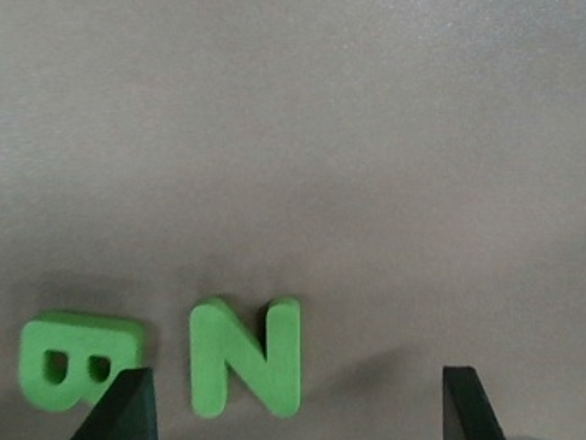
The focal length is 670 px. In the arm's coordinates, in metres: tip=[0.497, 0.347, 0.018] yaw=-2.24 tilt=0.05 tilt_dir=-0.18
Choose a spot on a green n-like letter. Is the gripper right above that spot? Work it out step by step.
Green n-like letter: at (221, 345)
Where the gripper would land: (301, 371)
Error right in the image ≈ -0.021 m
Error up in the image ≈ 0.007 m
Image right, in the arm's axes = (cos(yaw), sin(yaw)) = (cos(-2.24), sin(-2.24)) = (-0.620, -0.784)
Image up, in the arm's axes = (-sin(yaw), cos(yaw)) = (0.784, -0.620)
Move = error right × image right + error up × image up = -0.021 × (-0.620, -0.784) + 0.007 × (0.784, -0.620) = (0.019, 0.012) m
Goal = tip + move = (0.497, 0.347) + (0.019, 0.012) = (0.516, 0.359) m
Distance to move = √(0.019² + 0.012²) = 0.022 m
Lined up (within 0.02 m)? 0.022 ≥ 0.02, so no
